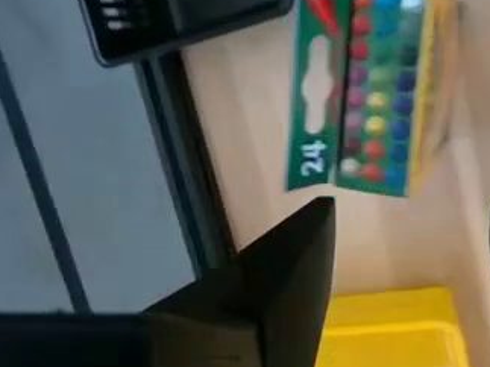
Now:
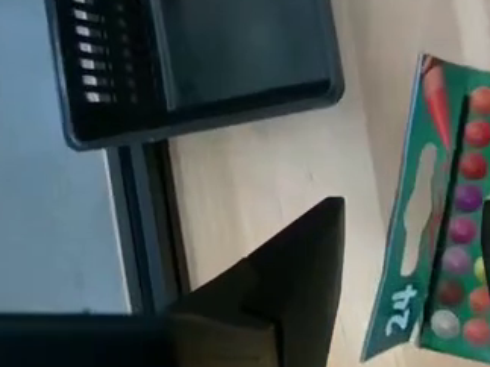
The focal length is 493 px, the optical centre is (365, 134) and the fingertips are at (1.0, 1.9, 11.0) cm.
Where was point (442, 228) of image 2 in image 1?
[343, 100]
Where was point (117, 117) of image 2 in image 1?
[133, 39]
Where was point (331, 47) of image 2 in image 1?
out of view
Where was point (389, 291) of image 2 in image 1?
[297, 144]
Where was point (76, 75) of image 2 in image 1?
[97, 8]
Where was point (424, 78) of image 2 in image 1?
out of view
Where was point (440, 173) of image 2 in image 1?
[335, 58]
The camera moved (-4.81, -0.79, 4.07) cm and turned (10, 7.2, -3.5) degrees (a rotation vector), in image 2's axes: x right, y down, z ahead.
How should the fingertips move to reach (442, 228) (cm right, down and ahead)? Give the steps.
Same point in image 1: (343, 100)
Lens distortion: small
Corrected for the turn = (343, 100) rotated by (-10, -7.2, 3.5) degrees = (279, 183)
Shift in x = 279 - 442 = -163 px
Pixels from centre = 279 - 365 = -86 px
Depth = (focal length * move right - pixels from centre * move ahead) / shift = (493 * (-4.81) - (-86) * 4.07) / (-163) = (-2371.33 - (-350.02)) / (-163) = -2021.31 / (-163) = 12.4 cm
Right of the camera = (x - centre x) * depth / focal length = (442 - 365) * 12.4 / 493 = 1.9 cm
Down from the camera = (y - centre y) * depth / focal length = (228 - 134) * 12.4 / 493 = 2.4 cm
Offset = (right, down, depth) - fingertips = (1.9, 2.4, 12.4) - (1.0, 1.9, 11.0) = (0.9, 0.5, 1.4) cm
Between the fingers? maybe
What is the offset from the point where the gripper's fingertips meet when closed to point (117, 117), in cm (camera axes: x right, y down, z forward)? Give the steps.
Same point in image 1: (133, 39)
Lens distortion: small
Corrected for the turn = (133, 39) rotated by (-10, -7.2, 3.5) degrees = (62, 106)
Shift in x = 62 - 117 = -55 px
Pixels from centre = 62 - 365 = -303 px
Depth = (focal length * move right - pixels from centre * move ahead) / shift = (493 * (-4.81) - (-303) * 4.07) / (-55) = (-2371.33 - (-1233.21)) / (-55) = -1138.12 / (-55) = 20.7 cm
Right of the camera = (x - centre x) * depth / focal length = (117 - 365) * 20.7 / 493 = -10.4 cm
Down from the camera = (y - centre y) * depth / focal length = (117 - 134) * 20.7 / 493 = -0.7 cm
Offset = (right, down, depth) - fingertips = (-10.4, -0.7, 20.7) - (1.0, 1.9, 11.0) = (-11.4, -2.6, 9.7) cm
Between the fingers? no
